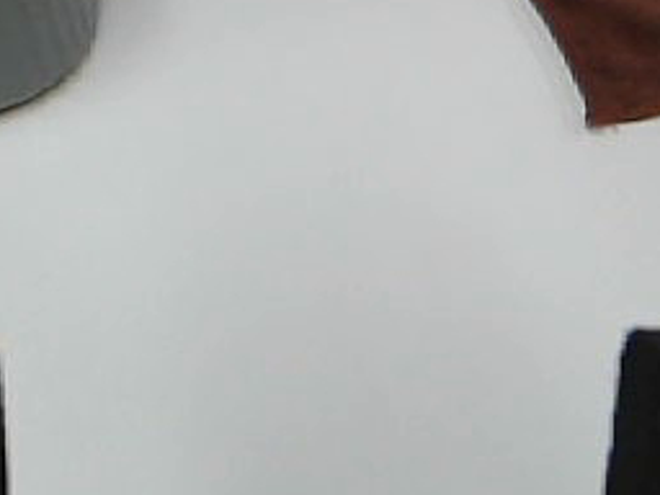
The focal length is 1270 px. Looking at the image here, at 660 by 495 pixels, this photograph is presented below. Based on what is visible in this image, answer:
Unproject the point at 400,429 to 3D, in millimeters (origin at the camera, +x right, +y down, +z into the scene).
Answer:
(21, 54, 394)

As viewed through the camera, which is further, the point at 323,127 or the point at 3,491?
the point at 323,127

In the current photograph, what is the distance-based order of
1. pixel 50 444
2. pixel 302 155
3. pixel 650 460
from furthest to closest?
pixel 302 155, pixel 50 444, pixel 650 460

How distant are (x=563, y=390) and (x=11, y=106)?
226mm

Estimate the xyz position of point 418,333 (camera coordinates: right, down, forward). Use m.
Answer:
(0.028, 0.027, 0.411)

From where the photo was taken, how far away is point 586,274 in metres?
0.42

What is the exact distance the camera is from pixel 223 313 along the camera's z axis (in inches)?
16.50

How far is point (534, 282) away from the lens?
0.42 metres

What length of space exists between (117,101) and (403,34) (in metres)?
0.11

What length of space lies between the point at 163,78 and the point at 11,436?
0.482 feet

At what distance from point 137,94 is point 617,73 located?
0.18 m

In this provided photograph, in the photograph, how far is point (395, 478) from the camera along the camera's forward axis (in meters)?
0.39

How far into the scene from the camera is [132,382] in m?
0.41

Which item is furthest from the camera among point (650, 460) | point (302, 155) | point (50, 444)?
point (302, 155)

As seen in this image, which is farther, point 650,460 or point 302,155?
point 302,155

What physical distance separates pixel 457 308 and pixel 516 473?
5.7cm

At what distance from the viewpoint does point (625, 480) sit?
0.12 metres

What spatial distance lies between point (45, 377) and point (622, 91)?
0.22m

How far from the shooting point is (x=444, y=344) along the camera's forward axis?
0.41m

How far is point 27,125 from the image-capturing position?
1.537 ft

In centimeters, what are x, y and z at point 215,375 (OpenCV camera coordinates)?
(-3.6, 4.0, 40.7)

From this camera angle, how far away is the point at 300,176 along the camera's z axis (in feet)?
1.47

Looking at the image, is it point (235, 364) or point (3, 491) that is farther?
point (235, 364)
